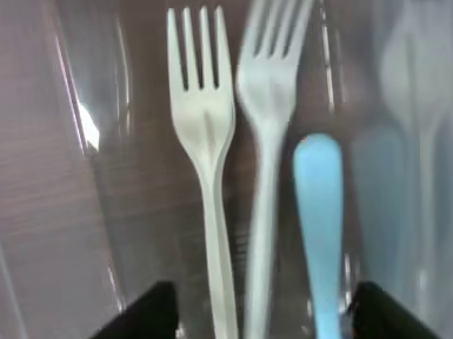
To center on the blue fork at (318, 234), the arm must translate right.
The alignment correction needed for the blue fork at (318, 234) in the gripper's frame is 2 cm right and 4 cm down.
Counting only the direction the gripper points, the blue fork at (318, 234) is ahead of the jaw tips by 8 cm.
